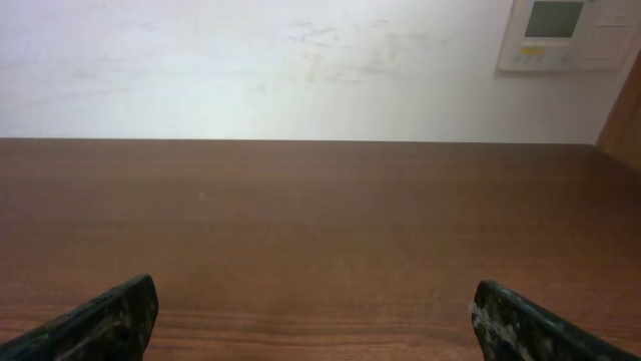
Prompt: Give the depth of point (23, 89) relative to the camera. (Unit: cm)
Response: Approx. 56.8 centimetres.

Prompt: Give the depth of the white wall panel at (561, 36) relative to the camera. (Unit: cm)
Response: Approx. 53.4 centimetres.

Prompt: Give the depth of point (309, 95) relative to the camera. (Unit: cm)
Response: Approx. 58.6 centimetres.

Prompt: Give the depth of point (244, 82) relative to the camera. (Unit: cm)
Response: Approx. 57.2 centimetres.

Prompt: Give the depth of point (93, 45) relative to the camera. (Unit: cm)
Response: Approx. 53.6 centimetres.

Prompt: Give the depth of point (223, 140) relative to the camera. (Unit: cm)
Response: Approx. 61.6 centimetres.

